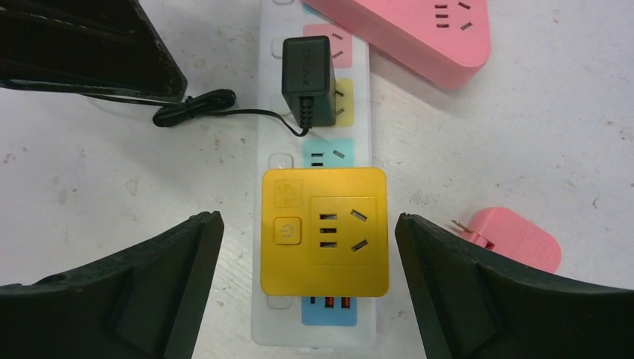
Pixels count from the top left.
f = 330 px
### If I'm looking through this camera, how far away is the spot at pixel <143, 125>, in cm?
26.1 centimetres

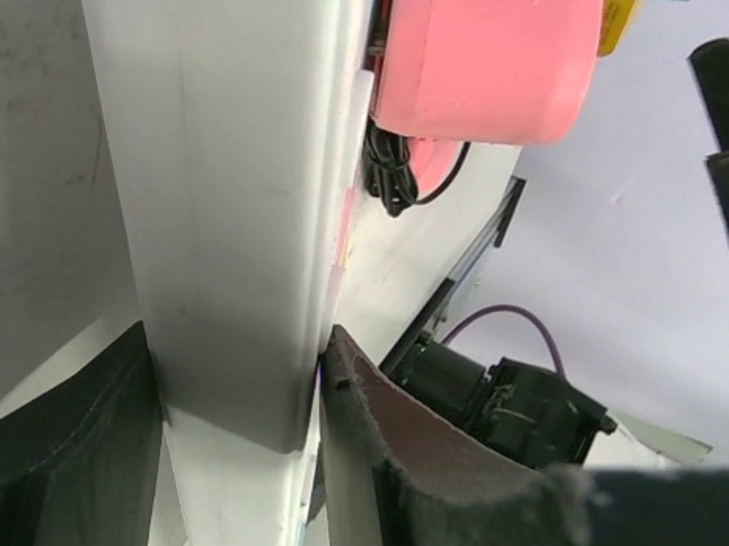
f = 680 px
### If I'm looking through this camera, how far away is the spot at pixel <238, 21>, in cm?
6.8 centimetres

